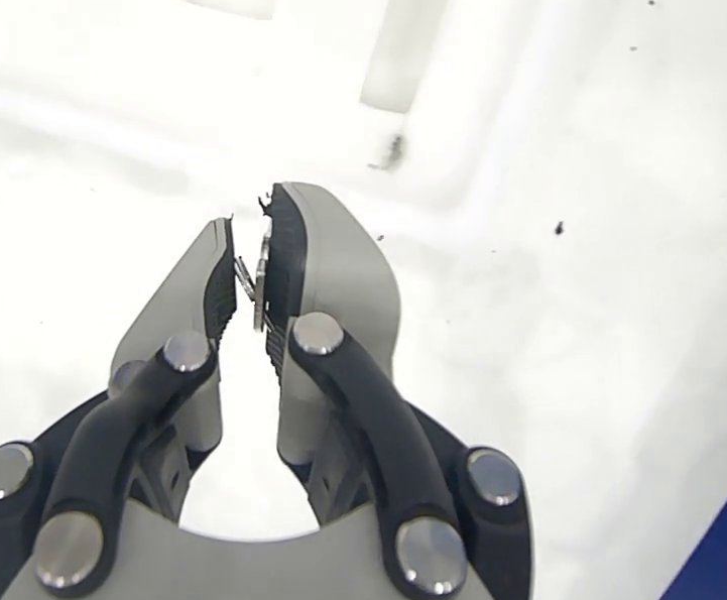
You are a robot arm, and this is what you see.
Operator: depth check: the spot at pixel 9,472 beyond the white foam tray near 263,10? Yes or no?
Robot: No
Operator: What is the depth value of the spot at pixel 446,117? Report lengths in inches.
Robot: Around 8.5 inches
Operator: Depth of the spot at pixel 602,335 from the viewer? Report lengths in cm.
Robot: Around 29.4 centimeters
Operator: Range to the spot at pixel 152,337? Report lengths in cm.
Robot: Around 8.9 centimeters
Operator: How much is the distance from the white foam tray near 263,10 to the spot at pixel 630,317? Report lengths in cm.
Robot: Around 25.0 centimeters
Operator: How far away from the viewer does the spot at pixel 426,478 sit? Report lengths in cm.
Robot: Around 7.4 centimeters
